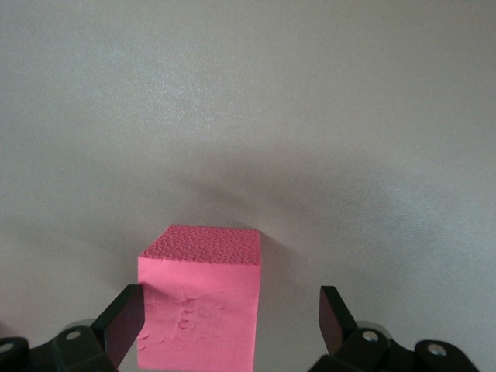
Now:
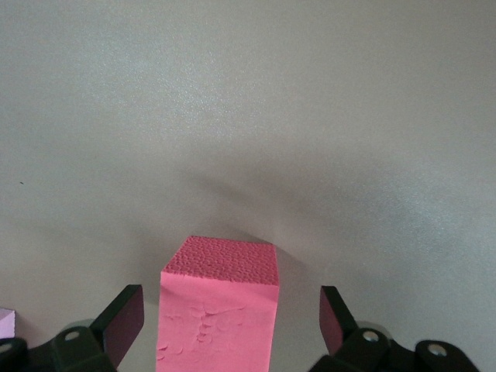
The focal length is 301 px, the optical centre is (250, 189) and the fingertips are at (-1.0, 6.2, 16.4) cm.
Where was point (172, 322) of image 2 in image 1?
[152, 309]
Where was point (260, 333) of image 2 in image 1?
[244, 317]
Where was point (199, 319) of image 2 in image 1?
[180, 305]
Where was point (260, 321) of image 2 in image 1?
[243, 304]
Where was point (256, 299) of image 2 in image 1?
[238, 281]
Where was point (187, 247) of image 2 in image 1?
[167, 235]
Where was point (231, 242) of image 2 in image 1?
[214, 229]
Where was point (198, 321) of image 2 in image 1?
[179, 306]
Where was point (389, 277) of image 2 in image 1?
[373, 266]
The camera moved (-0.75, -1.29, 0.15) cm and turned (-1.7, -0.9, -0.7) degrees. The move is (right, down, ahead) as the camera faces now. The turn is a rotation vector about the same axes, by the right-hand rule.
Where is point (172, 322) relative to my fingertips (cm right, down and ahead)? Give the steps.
Same point in image 1: (152, 309)
Lens distortion: small
Without the rotation = (152, 309) rotated by (1.7, 0.9, 0.7) degrees = (157, 297)
Disparity in y = 297 - 322 = -25 px
Pixels from centre = 297 - 189 = 108 px
Depth = (focal length * move down - pixels from centre * move ahead) / disparity = (301 * (-1.29) - 108 * 0.15) / (-25) = (-388.29 - 16.2) / (-25) = -404.49 / (-25) = 16.2 cm
Right of the camera = (x - centre x) * depth / focal length = (172 - 250) * 16.2 / 301 = -4.2 cm
Down from the camera = (y - centre y) * depth / focal length = (322 - 189) * 16.2 / 301 = 7.2 cm
From the fingertips = (right, down, depth) - fingertips = (-4.2, 7.2, 16.2) - (-1.0, 6.2, 16.4) = (-3.2, 1.0, -0.2) cm
Would closing now pinch that exact spot? maybe
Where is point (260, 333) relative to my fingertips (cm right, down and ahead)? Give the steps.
Same point in image 1: (244, 317)
Lens distortion: small
Without the rotation = (244, 317) rotated by (1.7, 0.9, 0.7) degrees = (247, 307)
Disparity in y = 307 - 333 = -26 px
Pixels from centre = 307 - 189 = 118 px
Depth = (focal length * move down - pixels from centre * move ahead) / disparity = (301 * (-1.29) - 118 * 0.15) / (-26) = (-388.29 - 17.7) / (-26) = -405.99 / (-26) = 15.6 cm
Right of the camera = (x - centre x) * depth / focal length = (260 - 250) * 15.6 / 301 = 0.5 cm
Down from the camera = (y - centre y) * depth / focal length = (333 - 189) * 15.6 / 301 = 7.5 cm
From the fingertips = (right, down, depth) - fingertips = (0.5, 7.5, 15.6) - (-1.0, 6.2, 16.4) = (1.5, 1.3, -0.8) cm
Would closing now pinch that exact spot? maybe
